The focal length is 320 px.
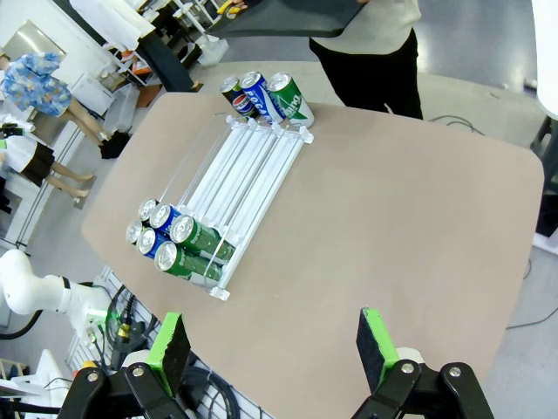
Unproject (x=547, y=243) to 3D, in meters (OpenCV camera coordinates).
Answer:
(1.167, 0.116, 1.033)

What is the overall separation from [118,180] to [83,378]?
1.023 m

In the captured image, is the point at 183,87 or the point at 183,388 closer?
the point at 183,388

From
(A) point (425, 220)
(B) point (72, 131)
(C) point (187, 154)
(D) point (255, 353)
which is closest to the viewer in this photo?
(A) point (425, 220)

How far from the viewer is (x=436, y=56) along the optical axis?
168.3cm

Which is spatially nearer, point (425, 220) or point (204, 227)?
point (425, 220)

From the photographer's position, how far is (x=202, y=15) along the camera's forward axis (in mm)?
3043

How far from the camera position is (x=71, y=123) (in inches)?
139.26

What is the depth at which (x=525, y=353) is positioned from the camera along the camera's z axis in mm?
958

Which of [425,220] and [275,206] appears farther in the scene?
[275,206]

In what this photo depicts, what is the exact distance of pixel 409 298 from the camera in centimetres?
44.7

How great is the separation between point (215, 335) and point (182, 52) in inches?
125.31

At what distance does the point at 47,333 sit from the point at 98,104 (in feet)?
9.176

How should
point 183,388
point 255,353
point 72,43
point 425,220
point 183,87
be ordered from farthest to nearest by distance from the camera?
point 72,43 → point 183,87 → point 183,388 → point 255,353 → point 425,220

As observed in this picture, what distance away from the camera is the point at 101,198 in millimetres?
979

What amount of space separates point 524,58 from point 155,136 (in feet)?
6.971

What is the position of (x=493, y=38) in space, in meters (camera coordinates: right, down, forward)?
(1.429, -1.193, 1.533)

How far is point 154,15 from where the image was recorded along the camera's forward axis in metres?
2.384

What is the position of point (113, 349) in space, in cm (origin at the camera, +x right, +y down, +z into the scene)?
(-51.2, 40.6, 82.6)

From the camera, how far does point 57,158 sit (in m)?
3.469

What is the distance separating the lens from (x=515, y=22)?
149.8cm

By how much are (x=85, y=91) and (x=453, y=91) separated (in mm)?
3927

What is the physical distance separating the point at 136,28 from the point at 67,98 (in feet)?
3.319
